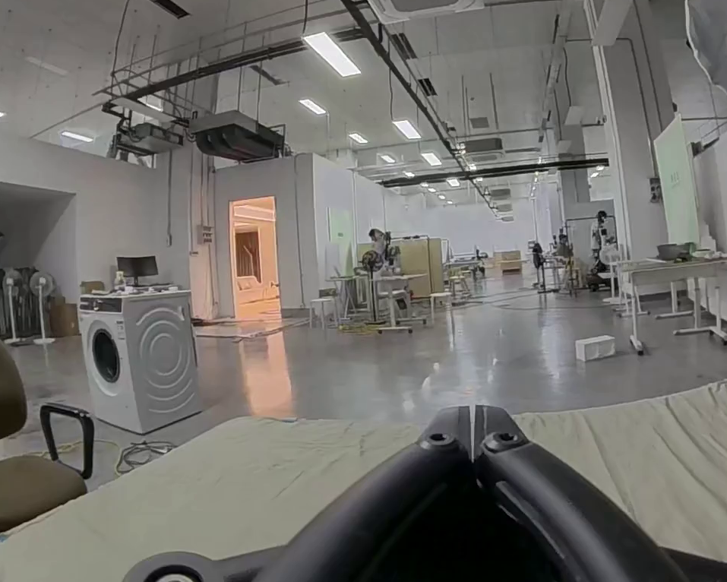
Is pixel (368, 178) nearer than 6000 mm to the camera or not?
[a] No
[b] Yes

a

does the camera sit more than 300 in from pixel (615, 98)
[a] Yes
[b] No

b

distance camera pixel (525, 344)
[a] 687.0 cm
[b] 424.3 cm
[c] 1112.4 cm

b

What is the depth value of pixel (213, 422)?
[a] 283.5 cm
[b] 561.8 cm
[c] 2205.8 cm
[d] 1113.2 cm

a

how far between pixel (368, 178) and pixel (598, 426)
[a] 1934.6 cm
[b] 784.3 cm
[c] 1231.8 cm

b

